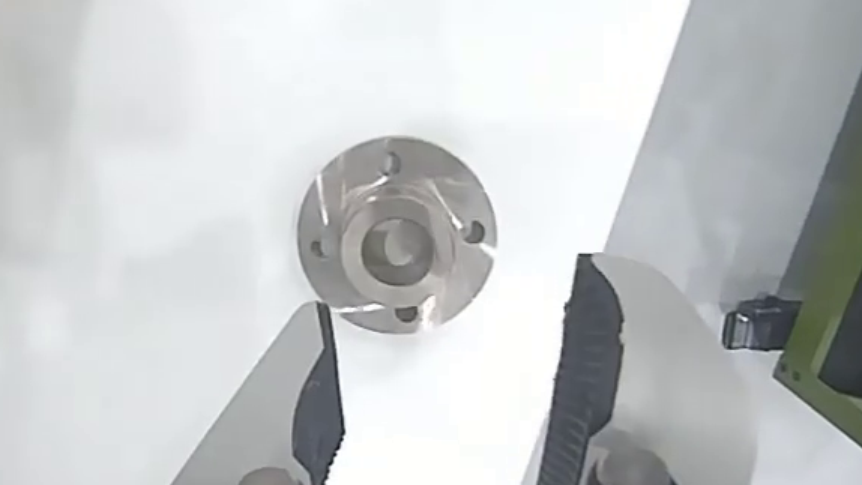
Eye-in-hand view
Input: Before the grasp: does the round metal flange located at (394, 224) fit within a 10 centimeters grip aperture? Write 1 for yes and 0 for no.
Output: 1
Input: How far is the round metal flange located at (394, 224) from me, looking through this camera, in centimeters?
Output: 19.6
